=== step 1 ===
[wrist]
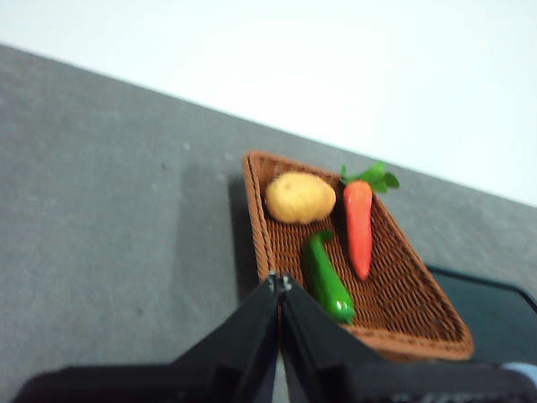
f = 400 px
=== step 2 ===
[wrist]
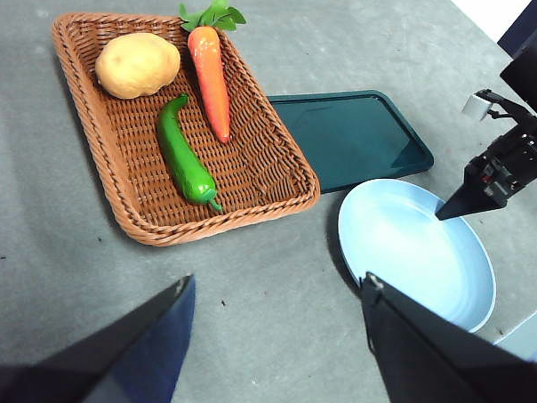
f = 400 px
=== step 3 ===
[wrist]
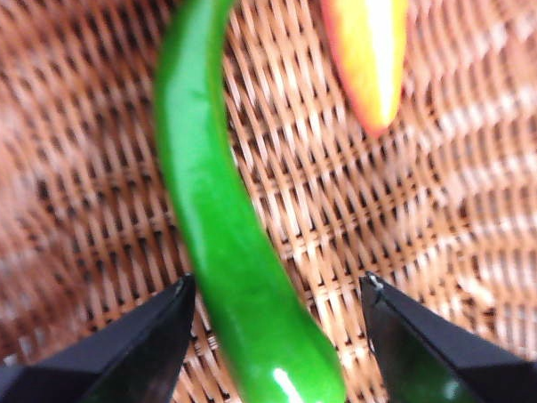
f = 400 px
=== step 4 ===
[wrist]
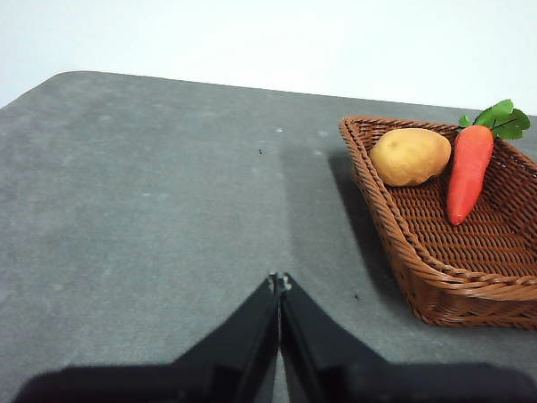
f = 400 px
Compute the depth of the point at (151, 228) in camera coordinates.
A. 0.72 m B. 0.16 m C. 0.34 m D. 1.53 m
C. 0.34 m

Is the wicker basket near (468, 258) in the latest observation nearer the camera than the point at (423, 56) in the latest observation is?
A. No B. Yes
B. Yes

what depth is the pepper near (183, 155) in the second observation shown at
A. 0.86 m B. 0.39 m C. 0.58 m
B. 0.39 m

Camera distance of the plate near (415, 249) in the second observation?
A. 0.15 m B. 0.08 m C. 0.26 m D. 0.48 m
D. 0.48 m

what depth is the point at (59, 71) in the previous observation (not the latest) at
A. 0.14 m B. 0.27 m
A. 0.14 m

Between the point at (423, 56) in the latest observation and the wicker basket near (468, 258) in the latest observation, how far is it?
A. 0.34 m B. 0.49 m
B. 0.49 m

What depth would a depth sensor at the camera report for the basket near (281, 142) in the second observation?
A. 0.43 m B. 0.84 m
A. 0.43 m

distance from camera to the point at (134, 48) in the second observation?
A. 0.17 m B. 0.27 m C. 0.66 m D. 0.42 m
D. 0.42 m

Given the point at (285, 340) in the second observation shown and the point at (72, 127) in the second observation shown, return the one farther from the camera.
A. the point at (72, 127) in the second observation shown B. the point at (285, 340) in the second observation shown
A. the point at (72, 127) in the second observation shown

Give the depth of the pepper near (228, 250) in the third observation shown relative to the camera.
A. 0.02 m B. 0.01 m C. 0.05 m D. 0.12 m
D. 0.12 m

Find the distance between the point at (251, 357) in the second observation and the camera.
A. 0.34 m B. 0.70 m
A. 0.34 m

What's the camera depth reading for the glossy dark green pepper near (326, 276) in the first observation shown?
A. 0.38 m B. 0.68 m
A. 0.38 m

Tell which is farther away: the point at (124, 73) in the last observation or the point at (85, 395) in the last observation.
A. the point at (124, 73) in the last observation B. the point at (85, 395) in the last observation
A. the point at (124, 73) in the last observation

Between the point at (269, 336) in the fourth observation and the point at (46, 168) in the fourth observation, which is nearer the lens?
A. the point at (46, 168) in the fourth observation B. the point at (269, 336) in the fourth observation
B. the point at (269, 336) in the fourth observation

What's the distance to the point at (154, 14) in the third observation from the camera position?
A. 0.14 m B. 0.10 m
A. 0.14 m

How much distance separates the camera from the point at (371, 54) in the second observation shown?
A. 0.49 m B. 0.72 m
B. 0.72 m

